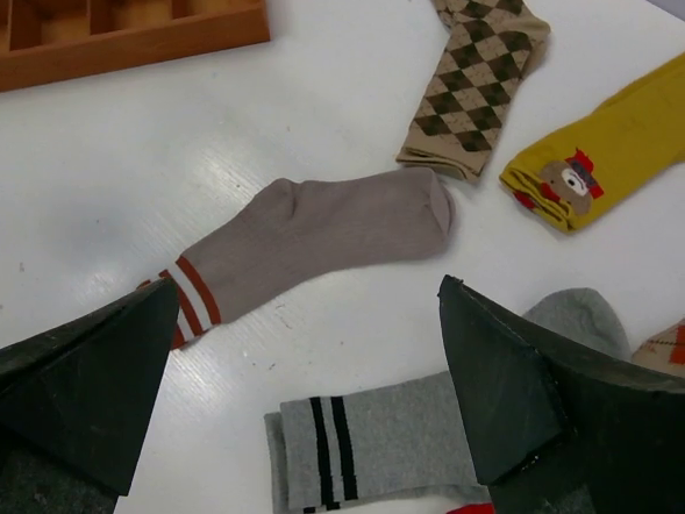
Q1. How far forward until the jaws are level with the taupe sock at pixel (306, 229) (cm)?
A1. 18.5 centimetres

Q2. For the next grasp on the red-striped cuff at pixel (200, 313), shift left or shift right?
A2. left

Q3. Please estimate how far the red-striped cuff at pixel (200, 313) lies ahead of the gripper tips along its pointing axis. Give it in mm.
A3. 123 millimetres

